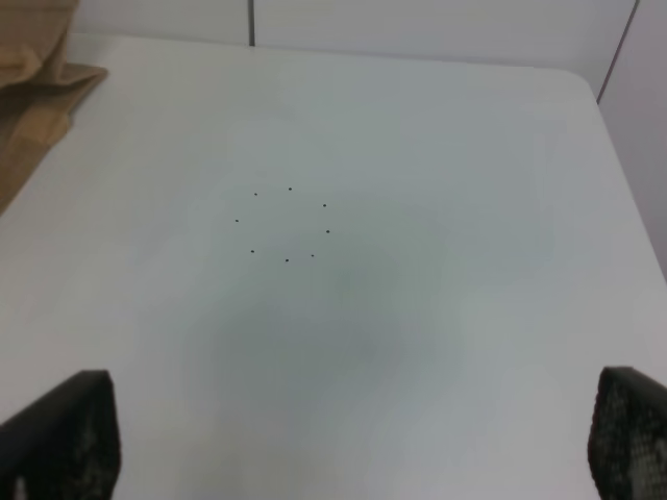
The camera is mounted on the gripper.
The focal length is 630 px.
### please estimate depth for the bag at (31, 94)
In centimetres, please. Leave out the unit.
61.1

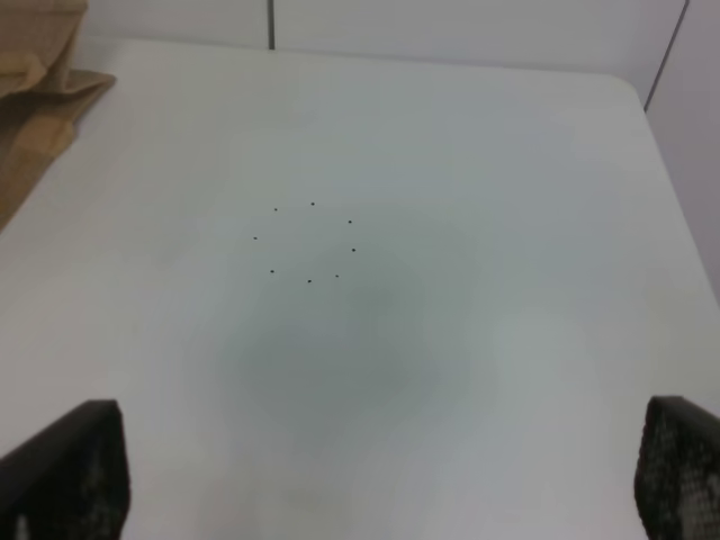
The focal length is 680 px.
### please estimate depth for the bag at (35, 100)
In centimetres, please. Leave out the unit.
61.2

